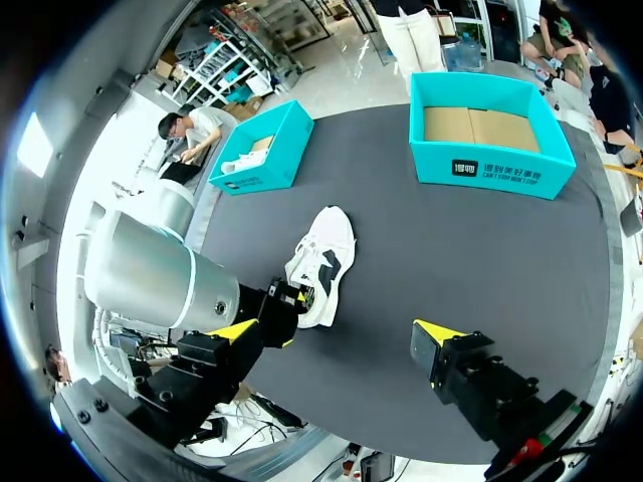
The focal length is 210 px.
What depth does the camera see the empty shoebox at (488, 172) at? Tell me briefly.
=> It's about 33.5 cm away.
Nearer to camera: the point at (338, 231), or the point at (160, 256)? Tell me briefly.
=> The closer one is the point at (160, 256).
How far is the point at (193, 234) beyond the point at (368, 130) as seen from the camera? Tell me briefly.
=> I'd say 34.3 cm.
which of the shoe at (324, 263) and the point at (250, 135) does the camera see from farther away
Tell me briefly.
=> The point at (250, 135), it's more distant.
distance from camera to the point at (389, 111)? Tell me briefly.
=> Around 57.4 cm.
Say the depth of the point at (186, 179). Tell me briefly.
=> About 125.6 cm.
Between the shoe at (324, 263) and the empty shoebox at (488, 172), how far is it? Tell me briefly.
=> It comes to 40.3 cm.
